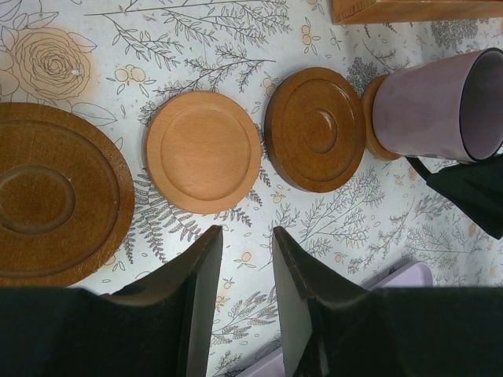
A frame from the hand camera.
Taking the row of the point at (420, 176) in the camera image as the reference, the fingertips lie below it.
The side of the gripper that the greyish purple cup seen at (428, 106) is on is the right.
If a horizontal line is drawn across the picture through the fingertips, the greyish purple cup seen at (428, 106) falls above it.
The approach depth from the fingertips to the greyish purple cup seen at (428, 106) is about 0.131 meters.
